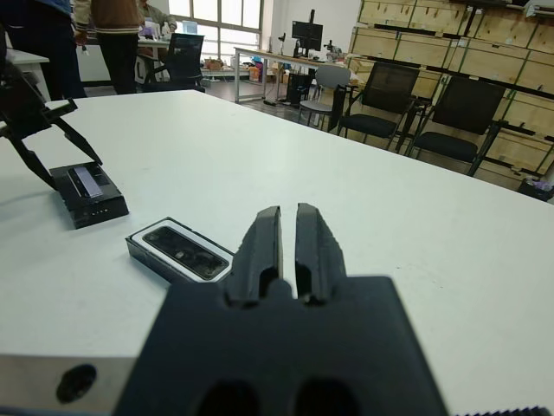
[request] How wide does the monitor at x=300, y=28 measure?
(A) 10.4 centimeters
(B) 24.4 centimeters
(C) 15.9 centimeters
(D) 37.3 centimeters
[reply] D
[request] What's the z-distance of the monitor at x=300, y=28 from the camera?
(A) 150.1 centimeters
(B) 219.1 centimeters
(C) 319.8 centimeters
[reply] C
